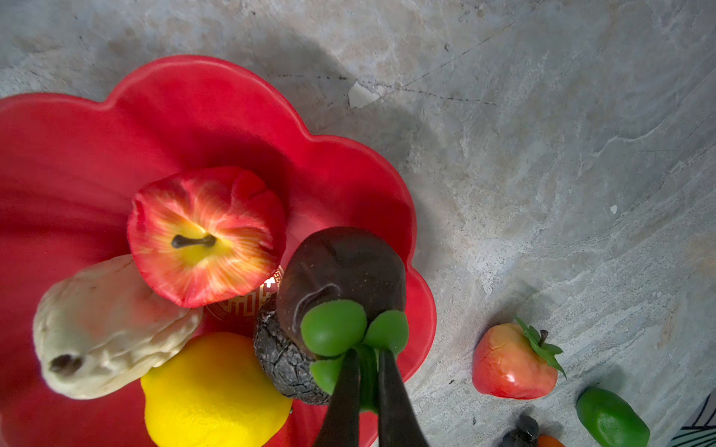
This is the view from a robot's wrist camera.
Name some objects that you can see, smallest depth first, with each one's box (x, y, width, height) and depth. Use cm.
white toy mango: [33, 254, 169, 145]; 10.8 cm
red toy apple: [128, 167, 158, 140]; 11.2 cm
yellow toy lemon: [141, 333, 151, 114]; 13.9 cm
black wrinkled toy fruit: [254, 294, 75, 111]; 14.5 cm
red toy apple: [473, 318, 91, 81]; 19.6 cm
green toy pepper: [576, 388, 74, 59]; 24.6 cm

